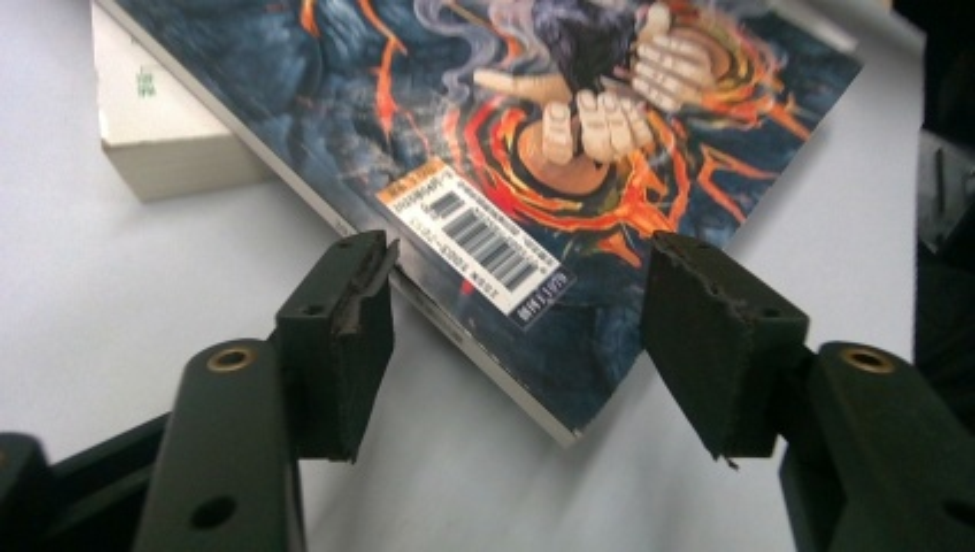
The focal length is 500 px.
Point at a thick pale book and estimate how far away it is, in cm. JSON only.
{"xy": [162, 139], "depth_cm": 11.5}
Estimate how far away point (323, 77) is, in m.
0.117
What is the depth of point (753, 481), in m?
0.116
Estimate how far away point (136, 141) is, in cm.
11.4
